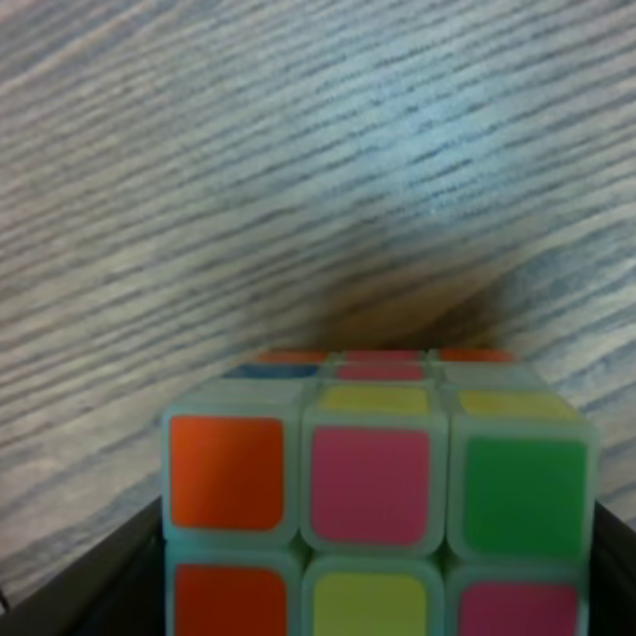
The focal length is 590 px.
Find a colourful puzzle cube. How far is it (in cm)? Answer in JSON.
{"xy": [371, 597], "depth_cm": 7.4}
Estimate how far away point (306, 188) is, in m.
0.136
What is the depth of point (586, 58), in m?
0.130
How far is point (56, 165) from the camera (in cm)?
13.9
